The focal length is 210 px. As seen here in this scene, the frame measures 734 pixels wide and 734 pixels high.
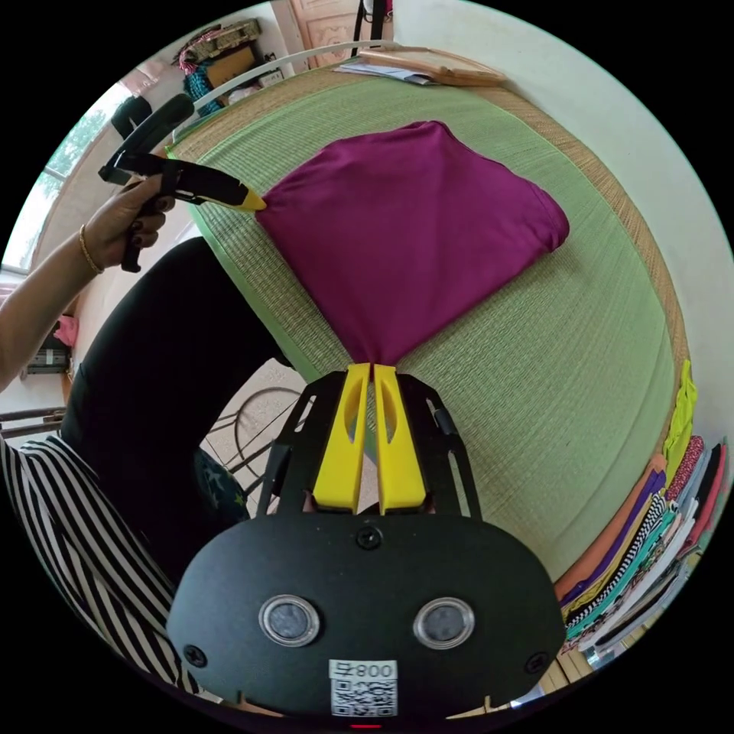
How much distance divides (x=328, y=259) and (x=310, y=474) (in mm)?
225

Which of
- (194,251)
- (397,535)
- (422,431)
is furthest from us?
(194,251)

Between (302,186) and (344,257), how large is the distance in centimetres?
12.1

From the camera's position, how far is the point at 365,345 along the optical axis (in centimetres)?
22.0

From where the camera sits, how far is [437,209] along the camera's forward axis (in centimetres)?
22.1

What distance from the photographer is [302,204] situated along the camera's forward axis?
8.29 inches

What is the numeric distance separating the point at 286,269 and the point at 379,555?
265 millimetres

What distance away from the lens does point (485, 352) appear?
22.7 centimetres

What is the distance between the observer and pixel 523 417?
22.7 cm

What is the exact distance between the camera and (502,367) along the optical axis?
22.7cm

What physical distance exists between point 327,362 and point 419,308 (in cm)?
11.5

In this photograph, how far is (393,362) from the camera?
0.22 metres

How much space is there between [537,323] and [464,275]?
0.12m

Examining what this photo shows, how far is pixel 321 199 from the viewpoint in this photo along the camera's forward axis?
211mm

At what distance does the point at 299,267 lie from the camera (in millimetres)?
218

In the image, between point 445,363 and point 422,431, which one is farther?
point 445,363

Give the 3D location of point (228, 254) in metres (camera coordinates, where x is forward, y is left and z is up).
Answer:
(0.221, 0.174, 0.156)

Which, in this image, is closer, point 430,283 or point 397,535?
point 397,535

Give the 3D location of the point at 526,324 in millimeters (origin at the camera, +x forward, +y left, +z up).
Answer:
(226, -212, 65)

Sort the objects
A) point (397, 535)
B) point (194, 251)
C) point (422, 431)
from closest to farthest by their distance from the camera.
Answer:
point (397, 535), point (422, 431), point (194, 251)

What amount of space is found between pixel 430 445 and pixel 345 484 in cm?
3.5

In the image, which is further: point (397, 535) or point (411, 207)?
point (411, 207)

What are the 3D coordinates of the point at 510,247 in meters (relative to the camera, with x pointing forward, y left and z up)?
(0.215, -0.196, 0.169)
